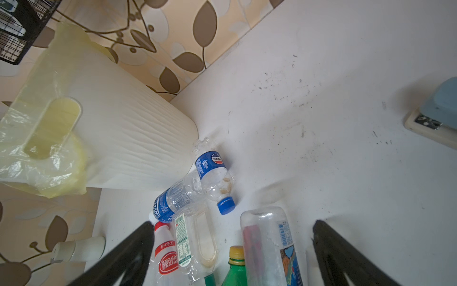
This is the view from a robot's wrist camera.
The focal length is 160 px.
Query: Before grasping the green bottle at (237,275), what lateral and vertical alignment move is needed, in meters? Tell me briefly.
Result: It needs 0.006 m right and 0.182 m down.
Query: Forward distance along the gripper's axis, fingertips to the green bottle at (237,275), in meters? Tell me briefly.
Result: The green bottle at (237,275) is 0.065 m ahead.
Query: Is the labelled bottle at (270,255) leftward or rightward of the gripper? Tell me briefly.
Result: From what I can see, right.
Query: Do we move right or left to line up with the blue-capped bottle at (213,173)? Tell me briefly.
Result: Going by the photo, left.
Query: wrist view, fingers at the labelled bottle at (270,255), up or down? Tell me briefly.
Result: That's a move down.
